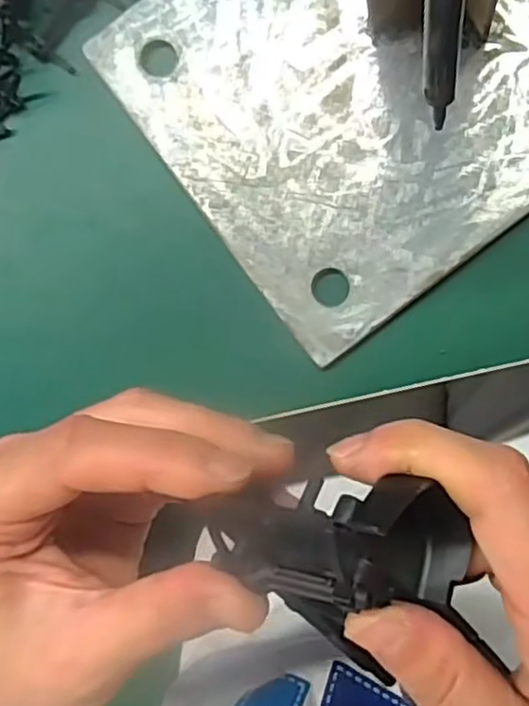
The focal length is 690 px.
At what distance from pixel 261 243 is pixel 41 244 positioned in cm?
11.3

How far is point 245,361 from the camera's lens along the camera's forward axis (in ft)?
1.112

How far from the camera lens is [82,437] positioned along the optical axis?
0.626ft

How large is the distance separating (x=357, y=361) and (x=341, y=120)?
0.379ft

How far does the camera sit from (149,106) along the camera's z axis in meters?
0.342

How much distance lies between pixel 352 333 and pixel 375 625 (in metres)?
0.168

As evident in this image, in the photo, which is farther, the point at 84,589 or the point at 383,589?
the point at 84,589

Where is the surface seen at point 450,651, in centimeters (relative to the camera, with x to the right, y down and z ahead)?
(4.8, 7.5, 17.6)

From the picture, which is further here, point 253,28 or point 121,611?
point 253,28

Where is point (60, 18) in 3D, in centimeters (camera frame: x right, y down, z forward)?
(-9.9, -16.6, 35.1)

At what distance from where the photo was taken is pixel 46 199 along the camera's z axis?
1.192 feet

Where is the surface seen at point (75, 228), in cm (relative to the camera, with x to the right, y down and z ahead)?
(-9.2, -6.3, 36.0)

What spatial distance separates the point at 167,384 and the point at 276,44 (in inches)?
6.84

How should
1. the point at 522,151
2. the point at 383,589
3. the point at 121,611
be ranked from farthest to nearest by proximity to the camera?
the point at 522,151 > the point at 121,611 > the point at 383,589

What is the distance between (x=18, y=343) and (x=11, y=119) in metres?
0.112

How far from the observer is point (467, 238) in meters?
0.311

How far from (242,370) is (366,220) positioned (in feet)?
0.305

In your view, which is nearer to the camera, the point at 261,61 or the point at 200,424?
the point at 200,424

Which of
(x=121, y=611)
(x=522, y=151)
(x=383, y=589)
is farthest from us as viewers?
(x=522, y=151)

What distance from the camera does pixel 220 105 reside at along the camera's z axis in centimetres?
33.4

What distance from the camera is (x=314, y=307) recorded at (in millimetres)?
330

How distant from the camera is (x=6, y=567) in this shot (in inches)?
8.42

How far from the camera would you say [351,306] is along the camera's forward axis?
32.6 cm
